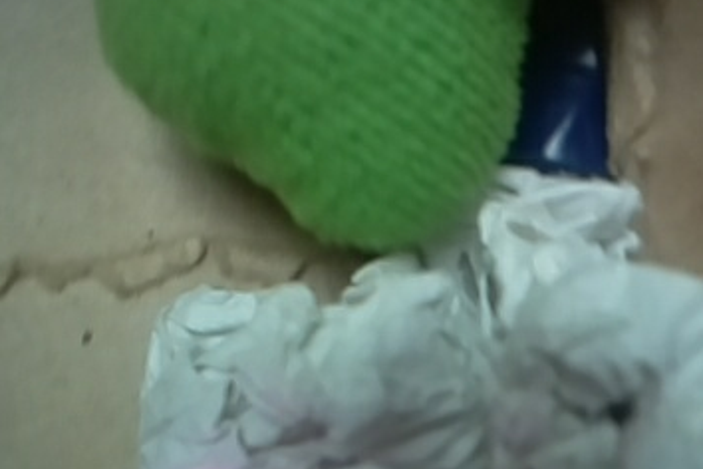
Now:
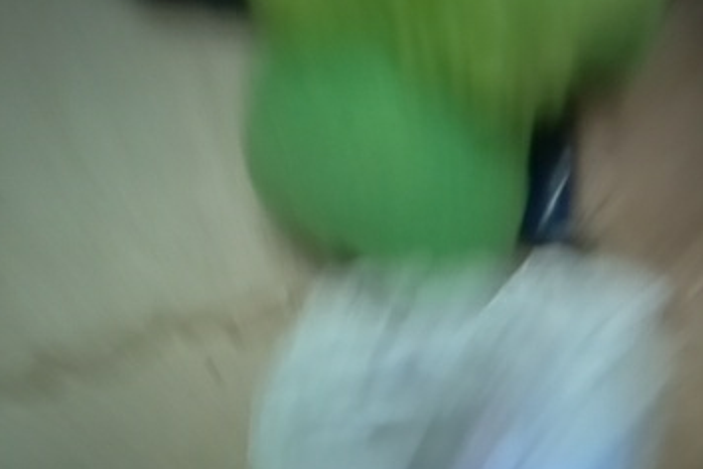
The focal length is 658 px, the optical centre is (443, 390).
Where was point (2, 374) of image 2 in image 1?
out of view
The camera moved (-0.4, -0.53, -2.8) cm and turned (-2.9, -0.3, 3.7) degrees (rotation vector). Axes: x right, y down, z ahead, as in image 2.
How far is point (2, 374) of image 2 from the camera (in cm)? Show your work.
Same point in image 1: out of view, so can't triangulate
Depth by eye ≈ 8.7 cm
